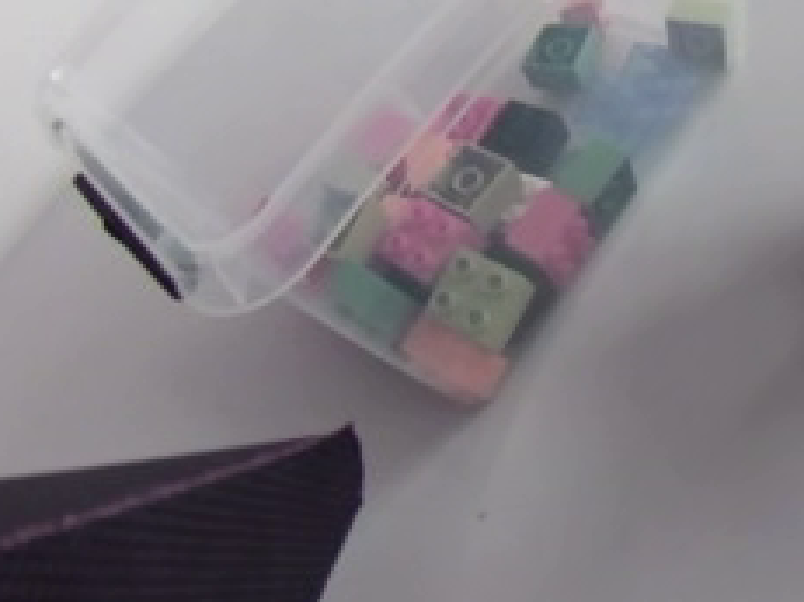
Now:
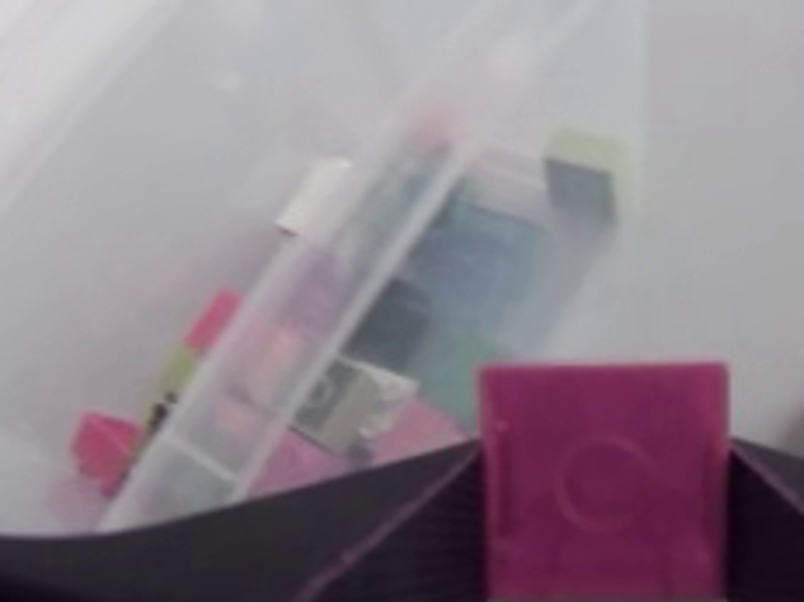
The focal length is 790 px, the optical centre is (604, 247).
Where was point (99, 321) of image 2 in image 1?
[286, 127]
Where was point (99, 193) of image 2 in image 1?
[297, 22]
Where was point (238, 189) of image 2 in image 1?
[410, 35]
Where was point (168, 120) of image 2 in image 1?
out of view
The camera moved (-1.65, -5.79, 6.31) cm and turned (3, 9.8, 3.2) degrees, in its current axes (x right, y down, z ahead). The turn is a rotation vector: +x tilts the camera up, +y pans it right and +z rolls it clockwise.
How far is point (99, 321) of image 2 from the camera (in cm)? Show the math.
Match in image 1: (286, 127)
Lens distortion: too large to triangulate
Depth by eye ≈ 26.1 cm
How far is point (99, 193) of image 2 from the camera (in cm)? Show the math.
Match in image 1: (297, 22)
Lens distortion: too large to triangulate
Depth by eye ≈ 25.0 cm
